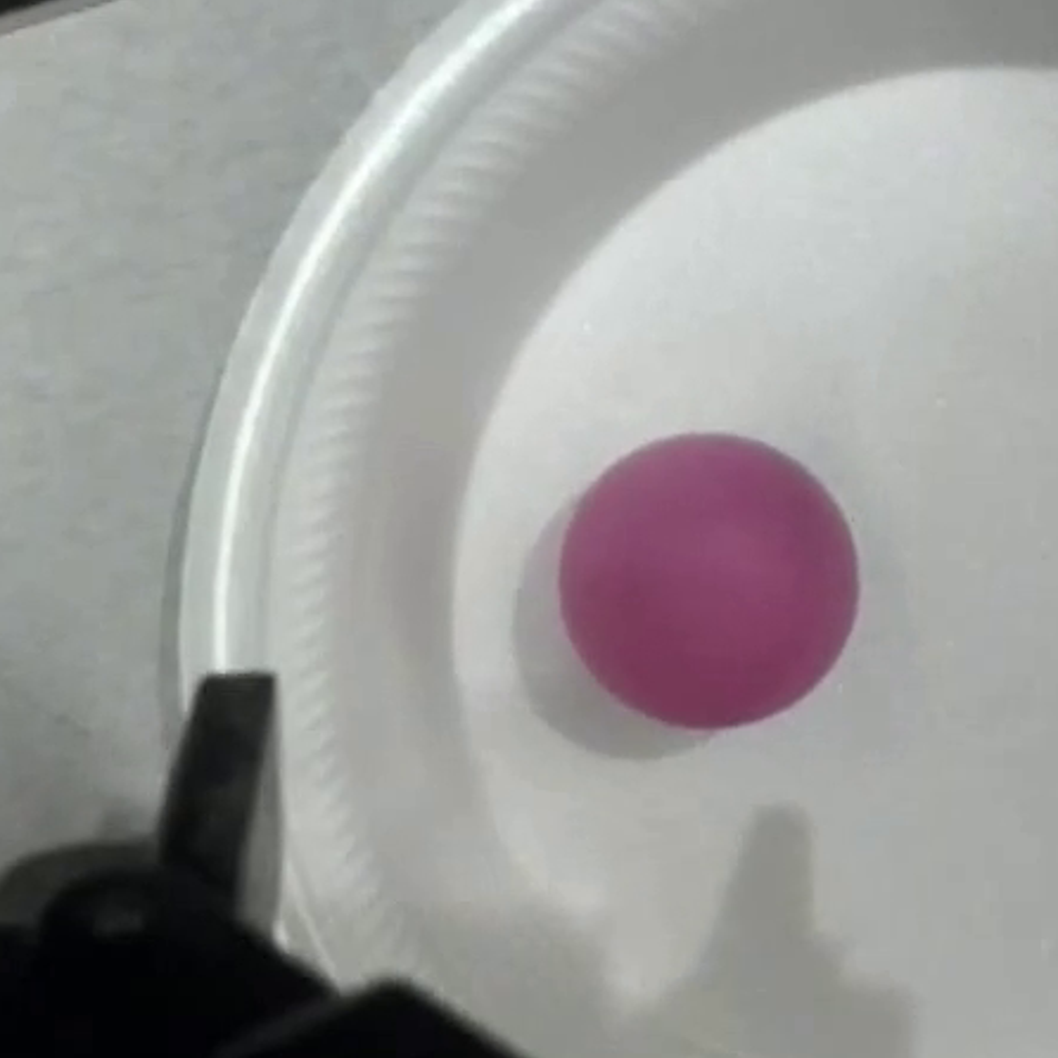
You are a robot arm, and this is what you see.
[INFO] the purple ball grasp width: 4.0 cm
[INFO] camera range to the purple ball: 23.0 cm
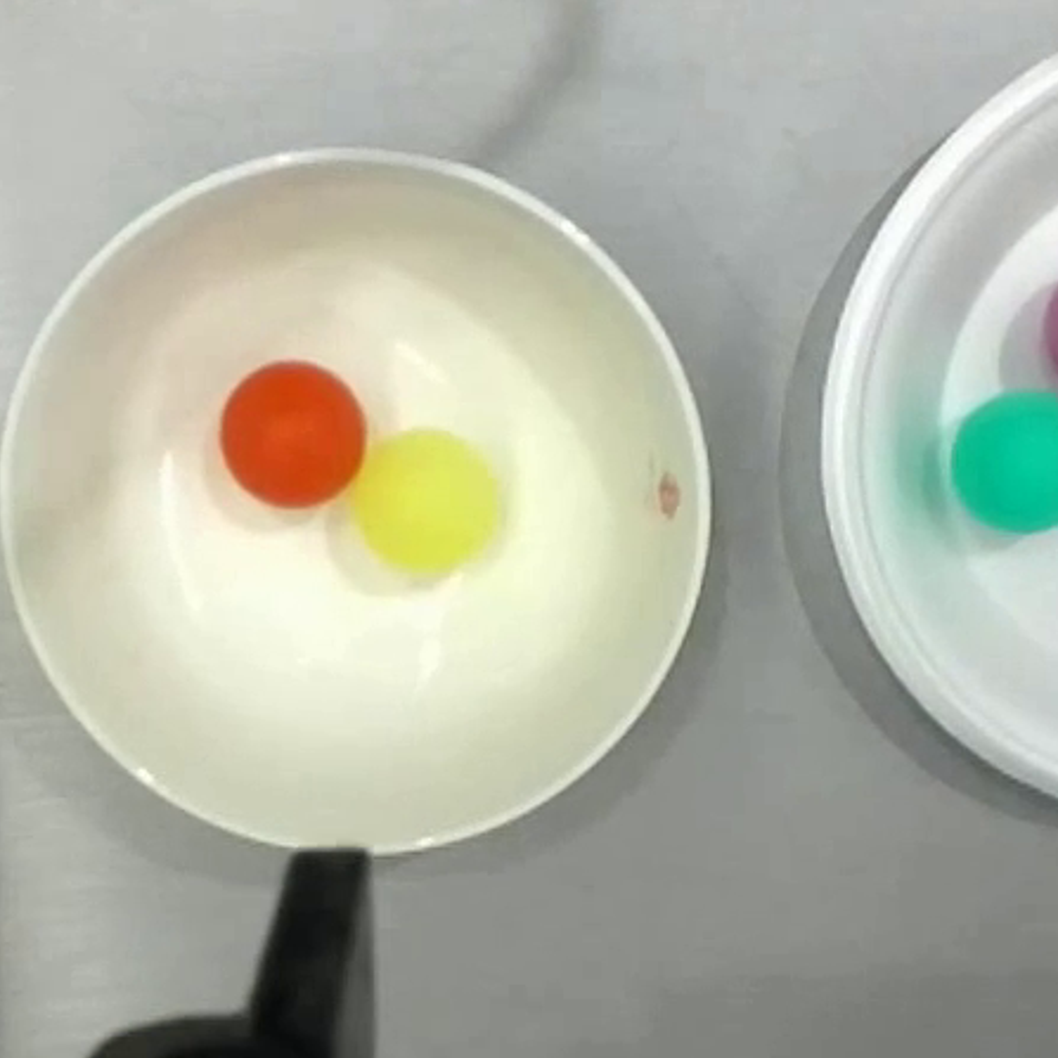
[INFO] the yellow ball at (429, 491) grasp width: 3.9 cm
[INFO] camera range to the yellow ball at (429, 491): 46.6 cm
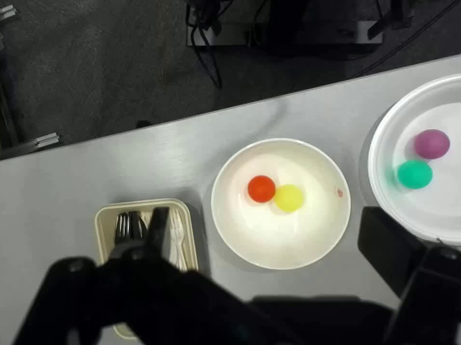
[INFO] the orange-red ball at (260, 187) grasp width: 3.8 cm
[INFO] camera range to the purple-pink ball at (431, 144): 45.6 cm
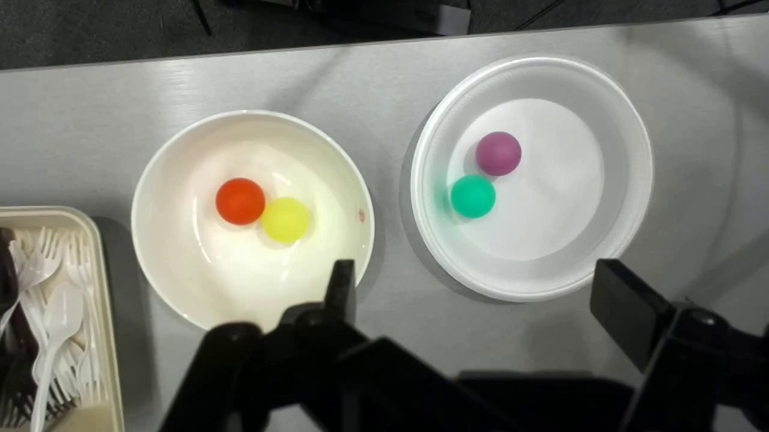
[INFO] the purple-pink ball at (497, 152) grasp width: 3.9 cm
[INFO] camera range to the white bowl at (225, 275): 38.6 cm
